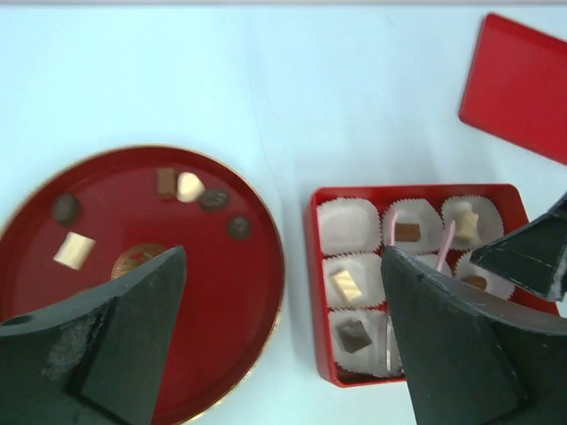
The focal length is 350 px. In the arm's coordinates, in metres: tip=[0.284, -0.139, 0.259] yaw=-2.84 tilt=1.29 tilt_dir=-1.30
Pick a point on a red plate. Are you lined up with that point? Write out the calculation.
Red plate: pixel (229, 309)
Spot straight below the gripper: (260, 319)
Error right in the picture ≈ -0.034 m
Error up in the picture ≈ 0.011 m
Picture right, in the arm's axes = (cos(yaw), sin(yaw)) = (cos(-2.84), sin(-2.84)) = (-0.955, -0.297)
Picture up, in the arm's axes = (-sin(yaw), cos(yaw)) = (0.297, -0.955)
Move = error right × picture right + error up × picture up = -0.034 × (-0.955, -0.297) + 0.011 × (0.297, -0.955) = (0.036, 0.000) m
Target = tip + move = (0.284, -0.139) + (0.036, 0.000) = (0.320, -0.139) m
Length of the move = √(0.036² + 0.000²) = 0.036 m
Lined up (within 0.02 m)? 0.036 ≥ 0.02, so no
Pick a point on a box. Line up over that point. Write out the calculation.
Box: pixel (505, 195)
Spot straight below the gripper: (260, 319)
Error right in the picture ≈ 0.288 m
Error up in the picture ≈ 0.140 m
Picture right, in the arm's axes = (cos(yaw), sin(yaw)) = (cos(-2.84), sin(-2.84)) = (-0.955, -0.297)
Picture up, in the arm's axes = (-sin(yaw), cos(yaw)) = (0.297, -0.955)
Move = error right × picture right + error up × picture up = 0.288 × (-0.955, -0.297) + 0.140 × (0.297, -0.955) = (-0.233, -0.219) m
Target = tip + move = (0.284, -0.139) + (-0.233, -0.219) = (0.051, -0.358) m
Length of the move = √((-0.233)² + (-0.219)²) = 0.320 m
Lined up before moving (within 0.02 m)? 0.320 ≥ 0.02, so no
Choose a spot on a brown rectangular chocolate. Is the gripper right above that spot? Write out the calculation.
Brown rectangular chocolate: pixel (408, 232)
Spot straight below the gripper: (260, 319)
Error right in the picture ≈ 0.175 m
Error up in the picture ≈ 0.101 m
Picture right, in the arm's axes = (cos(yaw), sin(yaw)) = (cos(-2.84), sin(-2.84)) = (-0.955, -0.297)
Picture up, in the arm's axes = (-sin(yaw), cos(yaw)) = (0.297, -0.955)
Move = error right × picture right + error up × picture up = 0.175 × (-0.955, -0.297) + 0.101 × (0.297, -0.955) = (-0.137, -0.148) m
Target = tip + move = (0.284, -0.139) + (-0.137, -0.148) = (0.147, -0.287) m
Length of the move = √((-0.137)² + (-0.148)²) = 0.202 m
Lined up (within 0.02 m)? 0.202 ≥ 0.02, so no
